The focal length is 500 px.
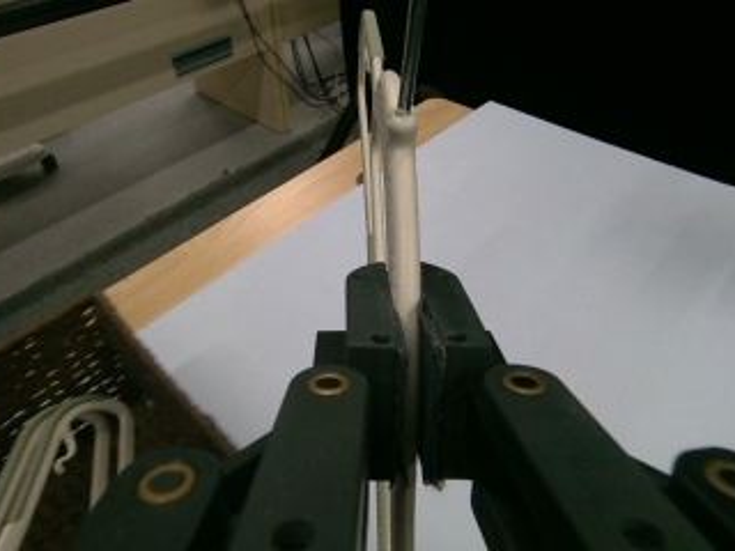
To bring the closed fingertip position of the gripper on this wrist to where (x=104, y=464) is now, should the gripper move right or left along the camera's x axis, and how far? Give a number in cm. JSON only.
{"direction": "left", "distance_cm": 19.8}

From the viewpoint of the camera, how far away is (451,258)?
527 mm

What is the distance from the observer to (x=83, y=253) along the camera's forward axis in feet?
4.607

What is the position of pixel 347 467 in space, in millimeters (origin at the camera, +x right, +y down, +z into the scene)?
(-2, 22, 57)

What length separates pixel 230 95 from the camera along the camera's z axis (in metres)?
1.945

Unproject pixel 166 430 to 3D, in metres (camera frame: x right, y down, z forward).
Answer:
(-0.156, 0.120, 0.380)

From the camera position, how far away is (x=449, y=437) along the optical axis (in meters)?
0.082

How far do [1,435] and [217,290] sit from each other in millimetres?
216

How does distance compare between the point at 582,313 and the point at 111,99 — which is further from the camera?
the point at 111,99

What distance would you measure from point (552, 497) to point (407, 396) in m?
0.036

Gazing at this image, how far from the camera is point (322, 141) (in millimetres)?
1814

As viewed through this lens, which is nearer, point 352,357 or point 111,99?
point 352,357

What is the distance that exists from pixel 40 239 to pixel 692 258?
1.611 meters

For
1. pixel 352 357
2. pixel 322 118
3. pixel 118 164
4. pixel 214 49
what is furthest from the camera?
pixel 322 118

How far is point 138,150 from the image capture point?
70.57 inches

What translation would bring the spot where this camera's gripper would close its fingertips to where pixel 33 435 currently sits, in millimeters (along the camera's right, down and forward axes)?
(-221, 96, 197)

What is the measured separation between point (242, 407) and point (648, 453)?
1.033ft

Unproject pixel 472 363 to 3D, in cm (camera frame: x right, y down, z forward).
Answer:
(1.6, 1.4, 7.9)

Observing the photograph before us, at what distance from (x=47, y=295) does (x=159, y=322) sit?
3.540 ft

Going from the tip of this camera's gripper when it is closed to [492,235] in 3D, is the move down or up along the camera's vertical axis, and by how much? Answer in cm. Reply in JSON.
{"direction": "up", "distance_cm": 5.2}

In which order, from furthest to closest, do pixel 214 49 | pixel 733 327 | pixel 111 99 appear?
pixel 214 49
pixel 111 99
pixel 733 327

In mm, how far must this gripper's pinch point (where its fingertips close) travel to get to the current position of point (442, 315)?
28

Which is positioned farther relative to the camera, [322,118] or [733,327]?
[322,118]

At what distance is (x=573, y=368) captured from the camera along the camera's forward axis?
431 millimetres

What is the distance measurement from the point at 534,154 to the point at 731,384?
356 mm

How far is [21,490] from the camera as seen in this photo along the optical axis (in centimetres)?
27.4

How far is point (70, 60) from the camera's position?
1226 mm
